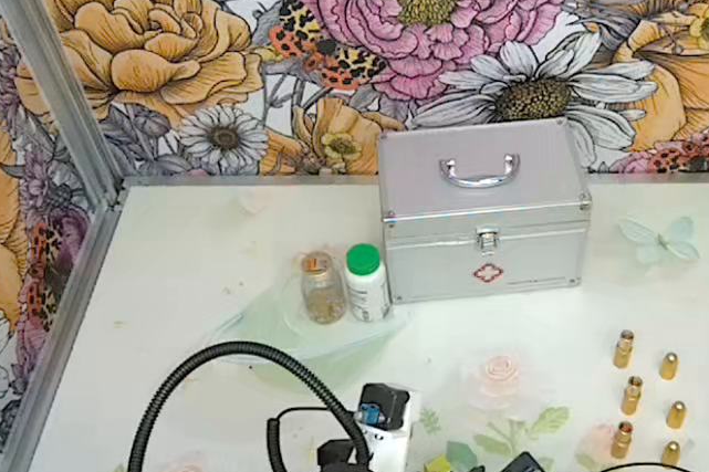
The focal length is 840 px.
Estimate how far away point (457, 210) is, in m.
1.023
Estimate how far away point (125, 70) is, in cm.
112.7
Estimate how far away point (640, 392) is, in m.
0.974
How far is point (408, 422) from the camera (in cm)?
66.6
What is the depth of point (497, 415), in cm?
99.4
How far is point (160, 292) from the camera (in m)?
1.110
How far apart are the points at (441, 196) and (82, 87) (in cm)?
53.5
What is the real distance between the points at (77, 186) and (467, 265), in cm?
59.8
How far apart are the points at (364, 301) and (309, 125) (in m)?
0.313
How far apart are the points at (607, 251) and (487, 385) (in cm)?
26.0
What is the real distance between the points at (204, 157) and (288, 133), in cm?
14.7
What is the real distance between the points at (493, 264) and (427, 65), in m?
0.286
